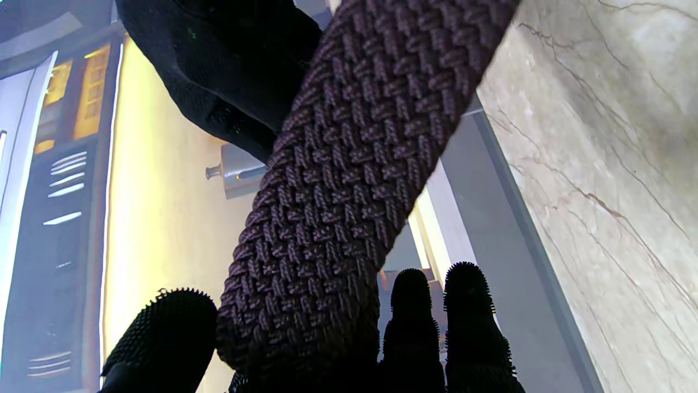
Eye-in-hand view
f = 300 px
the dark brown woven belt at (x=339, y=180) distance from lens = 6.6 centimeters.
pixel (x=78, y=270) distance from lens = 48.7 centimeters.
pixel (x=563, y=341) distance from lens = 34.9 centimeters.
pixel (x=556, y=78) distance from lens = 24.5 centimeters.
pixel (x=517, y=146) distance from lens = 36.6 centimeters.
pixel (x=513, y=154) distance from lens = 38.4 centimeters.
